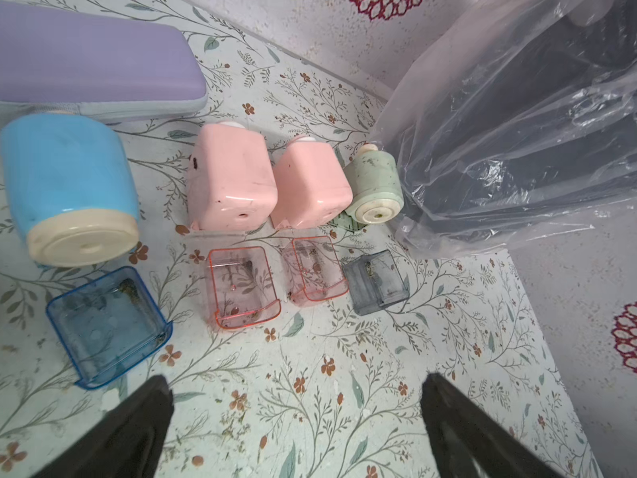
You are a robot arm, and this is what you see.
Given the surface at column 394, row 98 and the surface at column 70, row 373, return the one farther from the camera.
the surface at column 394, row 98

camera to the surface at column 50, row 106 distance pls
roughly 17.3 centimeters

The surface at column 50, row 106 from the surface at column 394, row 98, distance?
roughly 33.3 centimeters

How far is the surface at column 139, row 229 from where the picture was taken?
roughly 20.7 centimeters

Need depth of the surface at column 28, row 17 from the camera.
roughly 17.1 centimeters

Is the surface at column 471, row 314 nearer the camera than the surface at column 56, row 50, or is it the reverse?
the surface at column 56, row 50

